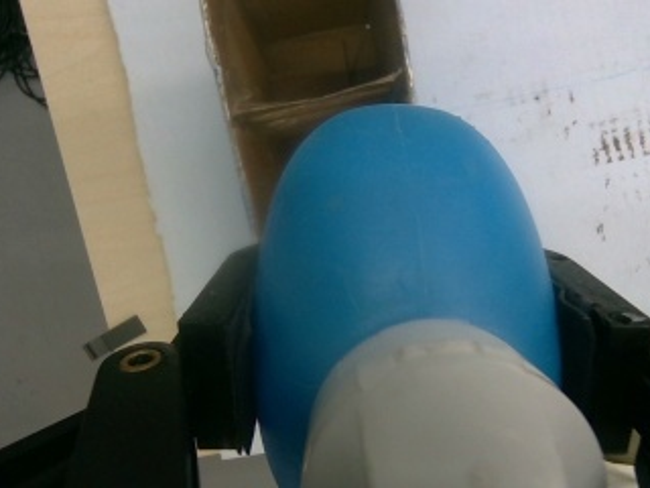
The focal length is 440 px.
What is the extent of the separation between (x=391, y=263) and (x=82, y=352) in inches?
47.25

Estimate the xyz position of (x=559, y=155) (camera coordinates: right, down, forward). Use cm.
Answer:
(21.8, -8.2, 39.5)

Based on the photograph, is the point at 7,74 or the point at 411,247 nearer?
the point at 411,247

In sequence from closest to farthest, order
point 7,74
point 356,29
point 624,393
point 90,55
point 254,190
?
point 624,393 → point 254,190 → point 356,29 → point 90,55 → point 7,74

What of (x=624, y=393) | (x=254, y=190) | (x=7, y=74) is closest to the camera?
(x=624, y=393)

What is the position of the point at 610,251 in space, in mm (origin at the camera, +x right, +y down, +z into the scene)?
(273, 7, 403)

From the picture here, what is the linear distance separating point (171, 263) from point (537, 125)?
1.205 feet

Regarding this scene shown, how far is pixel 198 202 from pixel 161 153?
56 mm

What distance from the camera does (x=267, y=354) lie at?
0.08 meters

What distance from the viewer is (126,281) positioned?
0.44m

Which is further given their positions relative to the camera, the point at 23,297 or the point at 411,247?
the point at 23,297

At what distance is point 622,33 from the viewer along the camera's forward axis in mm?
379

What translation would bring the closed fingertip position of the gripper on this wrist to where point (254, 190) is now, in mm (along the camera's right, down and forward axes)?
(-57, -38, 147)

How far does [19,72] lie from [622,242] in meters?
1.22

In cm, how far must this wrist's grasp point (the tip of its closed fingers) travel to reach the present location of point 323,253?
3.9

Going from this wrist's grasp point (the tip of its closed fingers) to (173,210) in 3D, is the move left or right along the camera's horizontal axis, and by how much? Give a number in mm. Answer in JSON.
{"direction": "left", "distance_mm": 159}

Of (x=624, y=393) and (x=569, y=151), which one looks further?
(x=569, y=151)

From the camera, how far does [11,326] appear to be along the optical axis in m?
1.09

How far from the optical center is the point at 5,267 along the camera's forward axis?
1.07 metres

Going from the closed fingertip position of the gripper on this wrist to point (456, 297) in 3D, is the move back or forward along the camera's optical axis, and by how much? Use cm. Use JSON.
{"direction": "back", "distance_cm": 4.0}

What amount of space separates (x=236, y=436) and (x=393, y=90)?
21.3cm

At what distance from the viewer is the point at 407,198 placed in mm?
78

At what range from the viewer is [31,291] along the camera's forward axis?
107.4 cm

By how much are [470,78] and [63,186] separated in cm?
97.5

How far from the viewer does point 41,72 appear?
1.386ft

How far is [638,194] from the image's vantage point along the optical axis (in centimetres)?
39.5

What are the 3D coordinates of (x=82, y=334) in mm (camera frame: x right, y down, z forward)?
(-577, 216, 1078)
